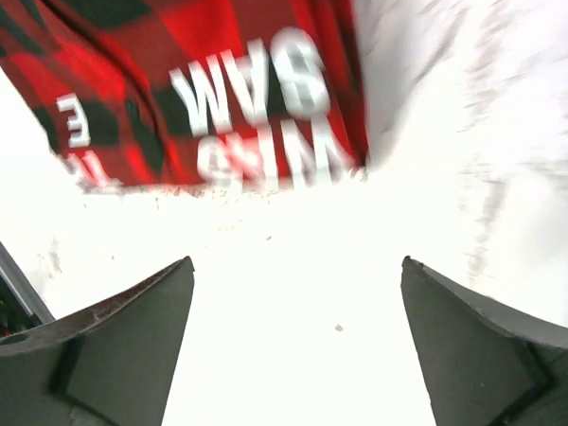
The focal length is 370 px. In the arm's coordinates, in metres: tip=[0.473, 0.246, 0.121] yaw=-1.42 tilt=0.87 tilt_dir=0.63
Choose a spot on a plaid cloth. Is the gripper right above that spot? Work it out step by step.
Plaid cloth: at (97, 54)
Spot straight below the gripper: (376, 231)
Gap right in the image ≈ -0.147 m
Gap up in the image ≈ 0.109 m
Image right, in the arm's axes = (cos(yaw), sin(yaw)) = (cos(-1.42), sin(-1.42)) = (0.150, -0.989)
Image up, in the arm's axes = (-sin(yaw), cos(yaw)) = (0.989, 0.150)
Move = gap right × image right + gap up × image up = -0.147 × (0.150, -0.989) + 0.109 × (0.989, 0.150) = (0.086, 0.162) m
New position = tip + move = (0.473, 0.246) + (0.086, 0.162) = (0.559, 0.408) m
Distance to move = √(0.086² + 0.162²) = 0.183 m
Lined up (within 0.02 m)? 0.183 ≥ 0.02, so no
